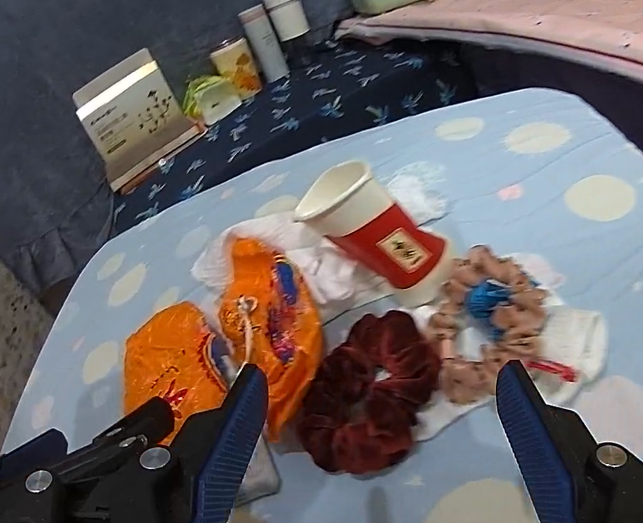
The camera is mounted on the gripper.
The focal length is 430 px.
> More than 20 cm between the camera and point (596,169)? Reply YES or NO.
YES
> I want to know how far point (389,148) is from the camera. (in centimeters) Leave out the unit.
42.4
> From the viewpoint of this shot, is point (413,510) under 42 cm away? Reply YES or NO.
YES
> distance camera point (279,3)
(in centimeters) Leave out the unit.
86.9
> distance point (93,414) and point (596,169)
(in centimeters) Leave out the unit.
46.1
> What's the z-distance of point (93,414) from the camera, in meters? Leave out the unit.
0.316
